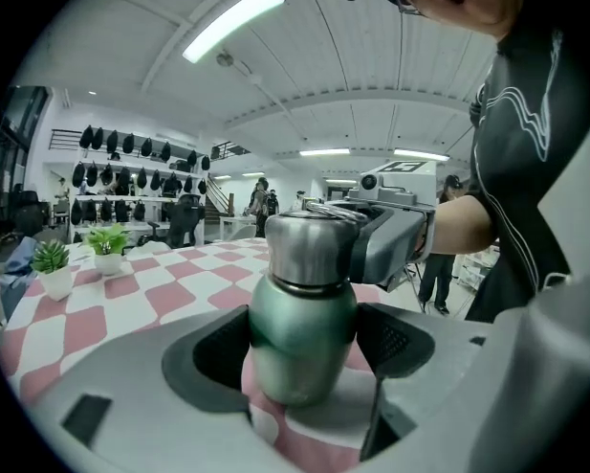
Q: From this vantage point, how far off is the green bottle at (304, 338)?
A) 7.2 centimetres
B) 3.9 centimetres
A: A) 7.2 centimetres
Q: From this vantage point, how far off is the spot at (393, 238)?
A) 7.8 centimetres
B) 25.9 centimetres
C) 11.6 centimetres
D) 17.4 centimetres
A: A) 7.8 centimetres
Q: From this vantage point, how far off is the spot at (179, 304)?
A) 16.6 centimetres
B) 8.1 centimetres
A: A) 16.6 centimetres
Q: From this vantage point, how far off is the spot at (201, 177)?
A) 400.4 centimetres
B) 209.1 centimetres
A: B) 209.1 centimetres
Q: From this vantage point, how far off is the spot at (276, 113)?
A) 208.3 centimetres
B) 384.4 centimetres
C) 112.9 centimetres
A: A) 208.3 centimetres
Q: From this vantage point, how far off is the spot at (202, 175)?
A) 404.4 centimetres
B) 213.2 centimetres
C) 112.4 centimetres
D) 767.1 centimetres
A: B) 213.2 centimetres
